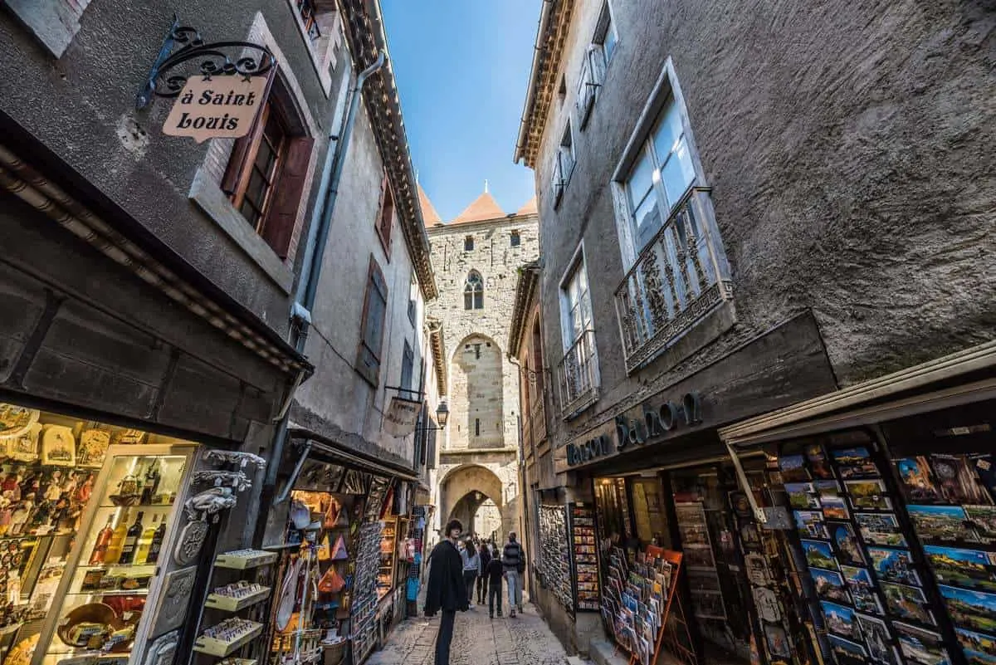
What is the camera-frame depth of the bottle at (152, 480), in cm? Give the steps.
Opposite edges: (152, 462), (152, 503)
Actual size parallel to the image plane ≈ 32.2 cm
Apparent size = 503 − 462 = 41 px
Focal length ≈ 390 px
Depth = focal length × actual size / apparent size = 390 × 32.2 / 41 = 306.3 cm
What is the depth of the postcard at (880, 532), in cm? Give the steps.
Opposite edges: (855, 513), (906, 545)
Actual size parallel to the image plane ≈ 27.3 cm
Apparent size = √((906 − 855)² + (545 − 513)²) = 60 px
Depth = focal length × actual size / apparent size = 390 × 27.3 / 60 = 177.4 cm
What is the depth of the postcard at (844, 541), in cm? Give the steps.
Opposite edges: (839, 522), (853, 565)
Actual size parallel to the image plane ≈ 22.3 cm
Apparent size = √((853 − 839)² + (565 − 522)²) = 45 px
Depth = focal length × actual size / apparent size = 390 × 22.3 / 45 = 193.3 cm
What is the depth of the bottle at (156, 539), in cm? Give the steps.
Opposite edges: (162, 521), (150, 562)
Actual size parallel to the image plane ≈ 33.1 cm
Apparent size = √((162 − 150)² + (562 − 521)²) = 43 px
Depth = focal length × actual size / apparent size = 390 × 33.1 / 43 = 300.2 cm
